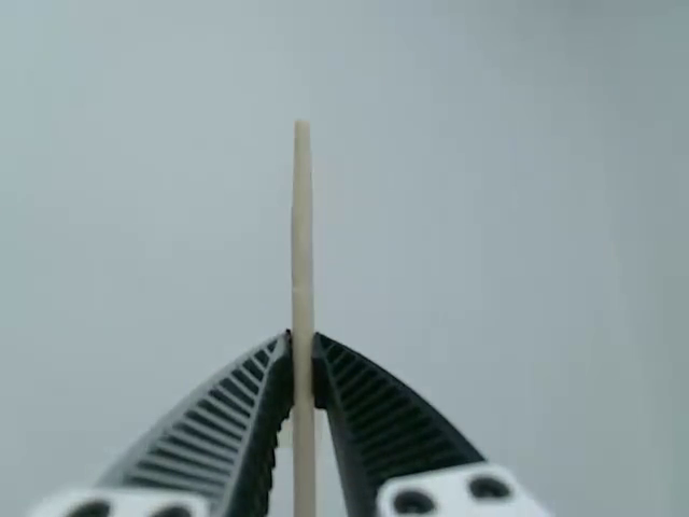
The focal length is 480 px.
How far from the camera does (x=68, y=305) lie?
0.352 meters

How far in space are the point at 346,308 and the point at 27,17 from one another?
0.350 meters

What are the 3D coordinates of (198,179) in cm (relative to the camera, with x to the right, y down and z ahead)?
(-11.9, -6.7, 40.4)

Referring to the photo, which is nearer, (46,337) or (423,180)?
(46,337)

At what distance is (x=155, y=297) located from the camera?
376 mm

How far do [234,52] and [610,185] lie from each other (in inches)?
15.92

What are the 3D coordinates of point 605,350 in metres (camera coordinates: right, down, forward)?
(0.261, 0.090, 0.484)

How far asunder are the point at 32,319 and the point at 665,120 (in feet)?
2.127

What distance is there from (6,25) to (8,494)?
1.152ft

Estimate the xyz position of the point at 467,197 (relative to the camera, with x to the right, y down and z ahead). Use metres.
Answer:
(0.123, -0.061, 0.473)

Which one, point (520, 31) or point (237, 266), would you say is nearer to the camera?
point (237, 266)

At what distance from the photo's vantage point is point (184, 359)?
0.374m

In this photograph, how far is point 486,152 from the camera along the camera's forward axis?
487 millimetres

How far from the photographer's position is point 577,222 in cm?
50.1

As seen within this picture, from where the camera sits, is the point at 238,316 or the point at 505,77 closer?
the point at 238,316

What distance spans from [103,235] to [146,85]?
13.4 centimetres

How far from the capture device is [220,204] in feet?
1.330

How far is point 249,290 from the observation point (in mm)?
394

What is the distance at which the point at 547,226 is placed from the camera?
1.611 feet

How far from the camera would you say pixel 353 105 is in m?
0.457

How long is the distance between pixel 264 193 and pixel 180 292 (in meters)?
0.107
